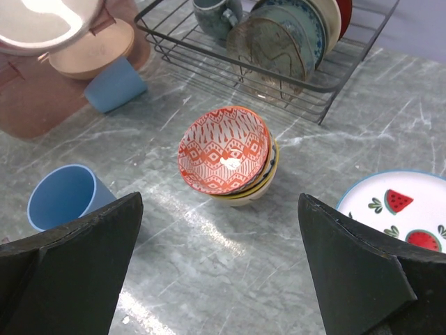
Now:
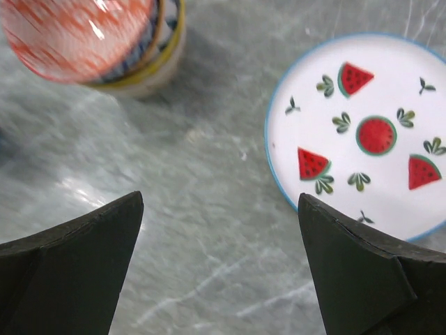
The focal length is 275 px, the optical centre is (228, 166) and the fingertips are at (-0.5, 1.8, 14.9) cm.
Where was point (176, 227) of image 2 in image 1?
[259, 310]
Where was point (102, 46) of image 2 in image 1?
[225, 174]
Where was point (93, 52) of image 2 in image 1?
[219, 177]
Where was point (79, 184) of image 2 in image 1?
[186, 267]
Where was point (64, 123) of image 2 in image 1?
[181, 221]
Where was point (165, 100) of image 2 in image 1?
[254, 209]
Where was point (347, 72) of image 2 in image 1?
[391, 196]
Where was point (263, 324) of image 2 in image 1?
out of view
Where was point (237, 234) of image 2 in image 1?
[311, 322]
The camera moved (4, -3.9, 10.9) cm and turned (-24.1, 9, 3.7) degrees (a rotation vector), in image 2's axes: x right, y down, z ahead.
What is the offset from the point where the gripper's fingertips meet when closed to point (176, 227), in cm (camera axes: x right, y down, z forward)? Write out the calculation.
In image 1: (259, 310)
Lens distortion: small
Corrected for the turn = (259, 310) rotated by (24.1, -9, -3.7) degrees = (219, 182)
Parallax in y = 182 - 227 = -45 px
Pixels from centre = 182 - 166 = 16 px
Depth = (focal length * move down - pixels from centre * move ahead) / parallax = (275 * (-3.9) - 16 * 10.9) / (-45) = (-1072.5 - 174.4) / (-45) = -1246.9 / (-45) = 27.7 cm
Right of the camera = (x - centre x) * depth / focal length = (176 - 228) * 27.7 / 275 = -5.2 cm
Down from the camera = (y - centre y) * depth / focal length = (227 - 166) * 27.7 / 275 = 6.1 cm
From the fingertips = (right, down, depth) - fingertips = (-5.2, 6.1, 27.7) - (-0.5, 1.8, 14.9) = (-4.7, 4.3, 12.8) cm
Would the fingertips close on that exact spot? no
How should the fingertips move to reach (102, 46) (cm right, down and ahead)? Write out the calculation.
In image 1: (225, 174)
Lens distortion: small
Corrected for the turn = (225, 174) rotated by (24.1, -9, -3.7) degrees = (175, 53)
Parallax in x = 175 - 102 = 73 px
Pixels from centre = 175 - 228 = -53 px
Depth = (focal length * move right - pixels from centre * move ahead) / parallax = (275 * 4 - (-53) * 10.9) / 73 = (1100 - (-577.7)) / 73 = 1677.7 / 73 = 23.0 cm
Right of the camera ~ -10.7 cm
Down from the camera ~ -10.1 cm
From the fingertips = (right, down, depth) - fingertips = (-10.7, -10.1, 23.0) - (-0.5, 1.8, 14.9) = (-10.2, -11.9, 8.1) cm
Would the fingertips close on that exact spot? no
